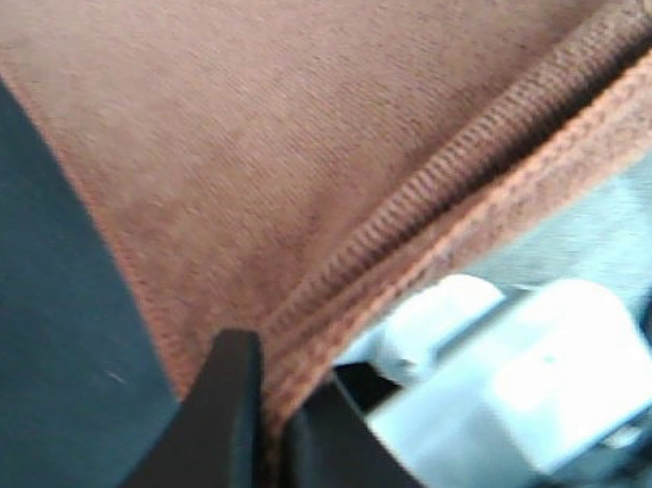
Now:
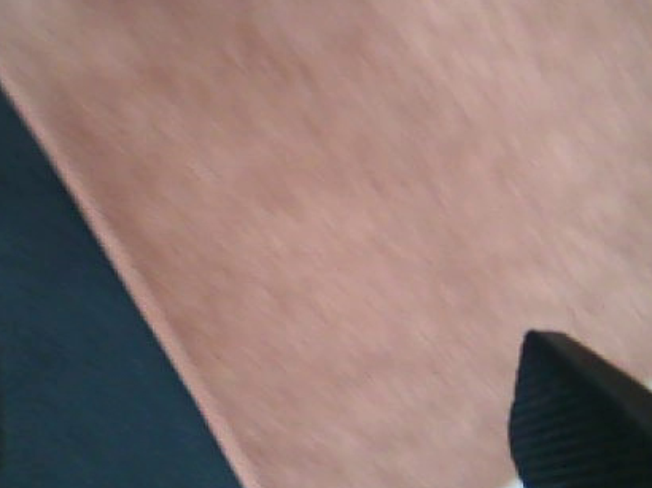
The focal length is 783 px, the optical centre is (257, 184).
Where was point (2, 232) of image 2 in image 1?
out of view
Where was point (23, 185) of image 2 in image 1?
out of view
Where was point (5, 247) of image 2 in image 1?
out of view
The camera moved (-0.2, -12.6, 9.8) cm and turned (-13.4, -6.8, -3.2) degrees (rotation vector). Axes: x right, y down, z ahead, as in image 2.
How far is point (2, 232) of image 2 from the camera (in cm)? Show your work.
Match in image 1: out of view, so can't triangulate
Depth ≈ 25.6 cm
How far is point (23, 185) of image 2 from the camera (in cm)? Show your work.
Match in image 1: out of view, so can't triangulate
Depth ≈ 25.4 cm
